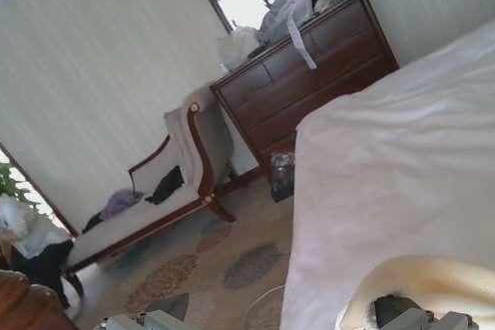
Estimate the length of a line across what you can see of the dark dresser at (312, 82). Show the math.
Physical span: about 114.3 cm
Edge pixels: (240, 130), (384, 36)
Span in the image = sqrt((384 - 240)^2 + (130 - 36)^2) = 172 px
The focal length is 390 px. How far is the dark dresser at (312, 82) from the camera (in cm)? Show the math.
Distance from the camera = focal length * physical span / span in the image = 390 * 114.3 / 172 = 259.2 cm
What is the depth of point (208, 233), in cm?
297.0
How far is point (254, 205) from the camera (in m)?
2.931
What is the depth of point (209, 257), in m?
2.558
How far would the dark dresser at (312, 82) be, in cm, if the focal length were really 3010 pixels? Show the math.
Distance from the camera = focal length * physical span / span in the image = 3010 * 114.3 / 172 = 2000.2 cm
